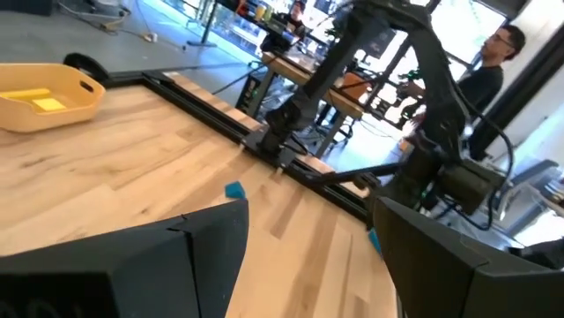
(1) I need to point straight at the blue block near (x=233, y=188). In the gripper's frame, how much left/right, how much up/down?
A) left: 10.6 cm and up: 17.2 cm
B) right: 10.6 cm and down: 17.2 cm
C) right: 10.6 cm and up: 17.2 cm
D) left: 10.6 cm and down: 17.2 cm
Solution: D)
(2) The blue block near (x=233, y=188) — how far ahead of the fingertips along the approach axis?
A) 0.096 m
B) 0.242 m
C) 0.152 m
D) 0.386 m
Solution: D)
